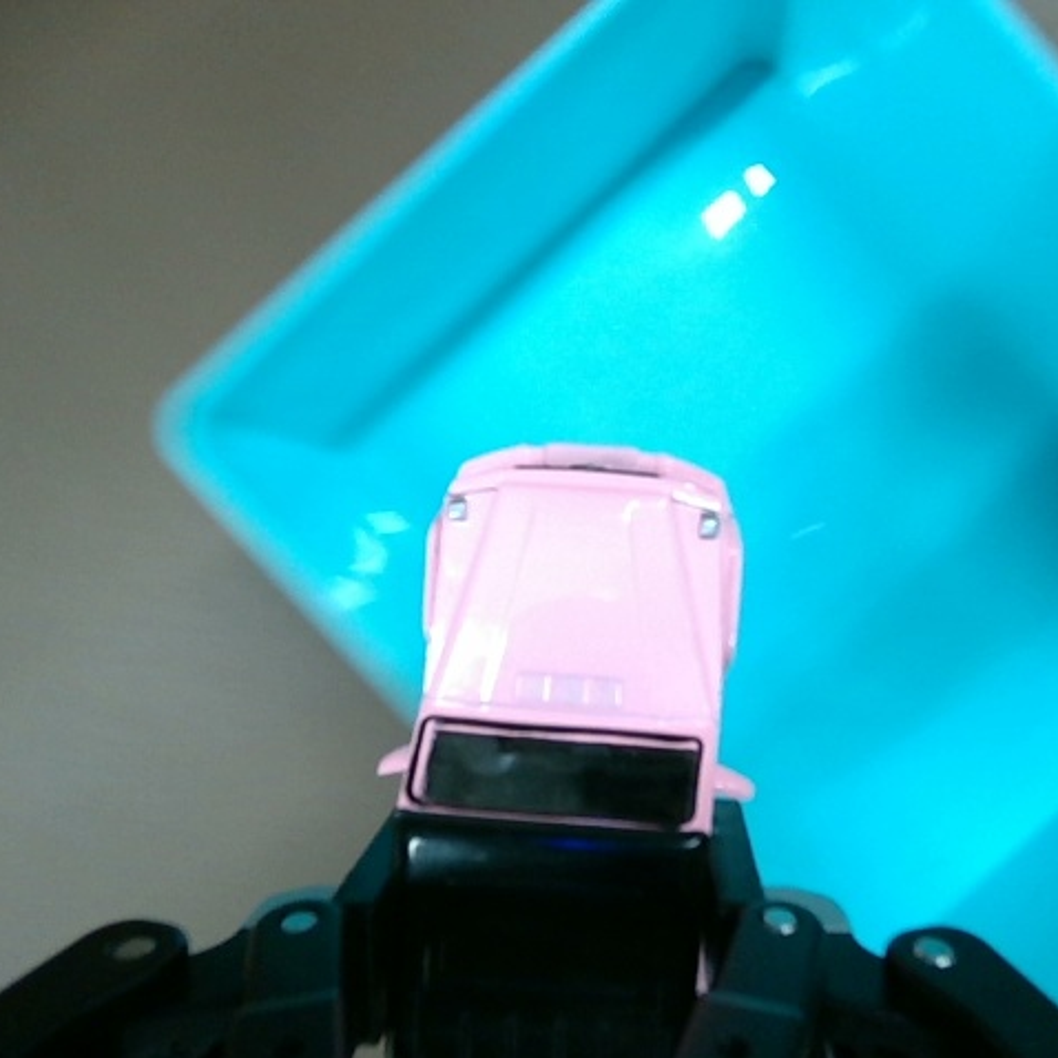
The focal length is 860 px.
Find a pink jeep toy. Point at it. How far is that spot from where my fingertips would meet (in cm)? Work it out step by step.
Where the fingertips would meet: at (570, 846), depth ≈ 16.4 cm
Pink jeep toy: at (585, 563), depth ≈ 13.9 cm
Ahead = object depth - fingertip depth = 13.9 - 16.4 = -2.5 cm
Right of the fingertips ≈ 0.4 cm
Down from the fingertips ≈ -5.5 cm
Straight-line distance = sqrt(ahead^2 + right^2 + down^2) = sqrt((-2.5)^2 + 0.4^2 + (-5.5)^2) = 6.1 cm
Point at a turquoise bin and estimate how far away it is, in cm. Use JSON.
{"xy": [835, 253], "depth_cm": 33.0}
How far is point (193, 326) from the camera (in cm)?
32.7
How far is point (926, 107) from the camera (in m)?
0.267
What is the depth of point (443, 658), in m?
0.133
